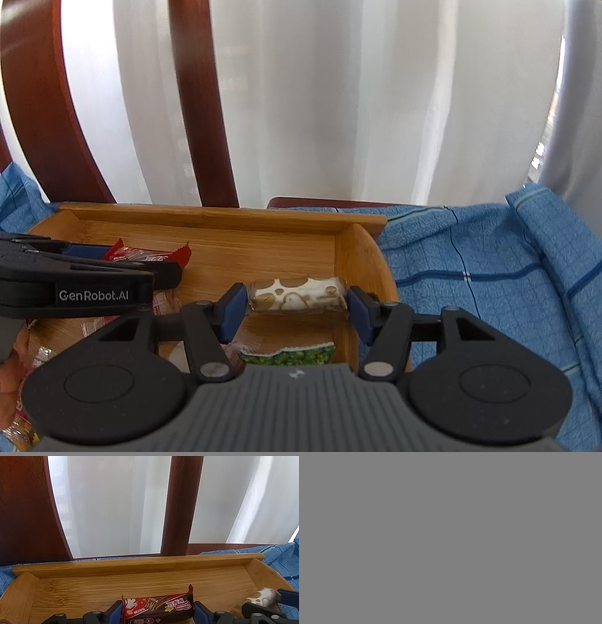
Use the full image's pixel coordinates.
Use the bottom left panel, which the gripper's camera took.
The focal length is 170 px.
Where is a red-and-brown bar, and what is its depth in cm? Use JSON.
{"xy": [157, 611], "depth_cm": 14.1}
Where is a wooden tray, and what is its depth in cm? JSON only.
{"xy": [137, 565], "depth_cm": 20.0}
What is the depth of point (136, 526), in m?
0.241
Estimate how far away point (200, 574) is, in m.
0.216
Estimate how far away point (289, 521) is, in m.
0.314
